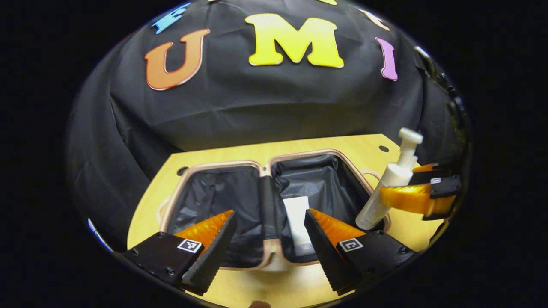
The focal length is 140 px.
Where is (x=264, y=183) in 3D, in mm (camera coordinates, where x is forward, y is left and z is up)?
(276, 19, -65)

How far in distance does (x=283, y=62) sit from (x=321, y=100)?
20.3 cm

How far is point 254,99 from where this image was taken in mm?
412

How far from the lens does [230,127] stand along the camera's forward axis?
47.1cm

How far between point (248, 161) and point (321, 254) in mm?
302

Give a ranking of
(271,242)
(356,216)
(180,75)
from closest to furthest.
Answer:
(271,242) → (356,216) → (180,75)

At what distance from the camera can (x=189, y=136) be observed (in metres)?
0.470

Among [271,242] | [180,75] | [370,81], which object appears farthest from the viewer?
[370,81]

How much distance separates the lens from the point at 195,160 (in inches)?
18.27

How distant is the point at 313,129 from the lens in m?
0.517

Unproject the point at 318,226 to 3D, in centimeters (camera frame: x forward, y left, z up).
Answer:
(9.9, -4.0, -7.1)

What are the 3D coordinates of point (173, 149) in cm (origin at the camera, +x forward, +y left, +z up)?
(50.0, 46.1, 3.4)

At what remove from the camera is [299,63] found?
1.120 ft

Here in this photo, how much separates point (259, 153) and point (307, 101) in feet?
0.899

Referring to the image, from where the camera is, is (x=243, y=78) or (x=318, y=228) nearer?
(x=318, y=228)

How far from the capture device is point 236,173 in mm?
330

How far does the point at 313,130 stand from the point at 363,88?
309 mm

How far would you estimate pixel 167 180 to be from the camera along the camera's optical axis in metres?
0.358

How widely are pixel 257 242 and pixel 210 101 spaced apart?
0.474 metres

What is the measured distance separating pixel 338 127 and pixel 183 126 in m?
0.633

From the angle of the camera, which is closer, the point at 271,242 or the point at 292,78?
the point at 271,242

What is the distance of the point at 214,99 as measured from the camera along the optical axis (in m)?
0.395
